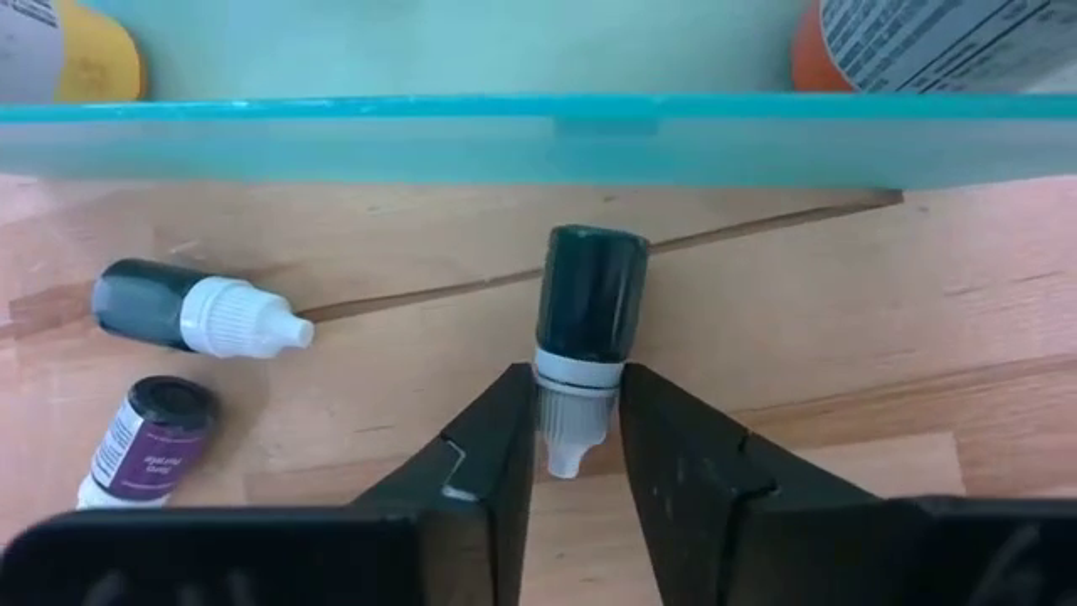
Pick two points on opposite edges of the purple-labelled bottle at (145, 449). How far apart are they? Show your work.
Real size ≈ 1.9 cm
Edge pixels: (108, 429), (185, 472)
Size in the image = √((185 - 108)² + (472 - 429)²) = 88 px
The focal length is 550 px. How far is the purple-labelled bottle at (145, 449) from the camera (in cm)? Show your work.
Distance from the camera = focal length × real size / size in the image = 550 × 1.9 / 88 = 11.9 cm
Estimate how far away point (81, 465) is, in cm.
14.5
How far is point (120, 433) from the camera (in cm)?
11.9
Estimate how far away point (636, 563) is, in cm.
11.4
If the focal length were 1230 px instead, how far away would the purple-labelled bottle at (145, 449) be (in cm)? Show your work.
Distance from the camera = focal length × real size / size in the image = 1230 × 1.9 / 88 = 26.6 cm
